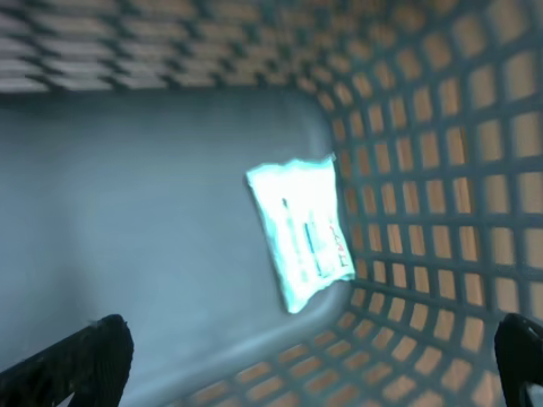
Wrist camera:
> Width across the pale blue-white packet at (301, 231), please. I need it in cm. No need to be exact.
7cm
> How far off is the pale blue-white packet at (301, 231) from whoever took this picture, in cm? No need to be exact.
33cm
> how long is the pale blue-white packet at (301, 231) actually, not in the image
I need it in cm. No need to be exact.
12cm
